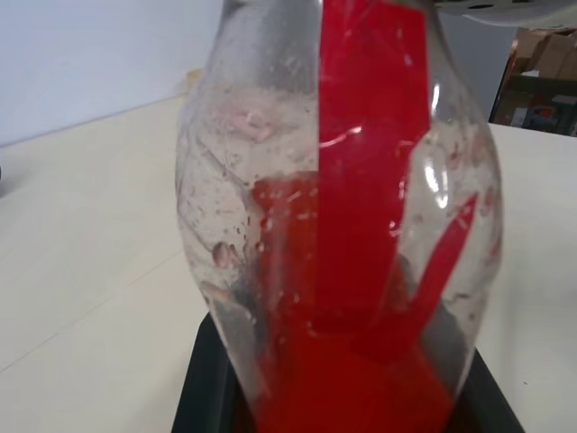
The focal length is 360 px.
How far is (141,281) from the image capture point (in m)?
0.30

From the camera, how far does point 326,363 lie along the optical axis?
5.9cm

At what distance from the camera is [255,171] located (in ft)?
0.57

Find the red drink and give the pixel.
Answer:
(360, 378)

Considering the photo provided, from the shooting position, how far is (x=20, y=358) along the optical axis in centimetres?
23.7
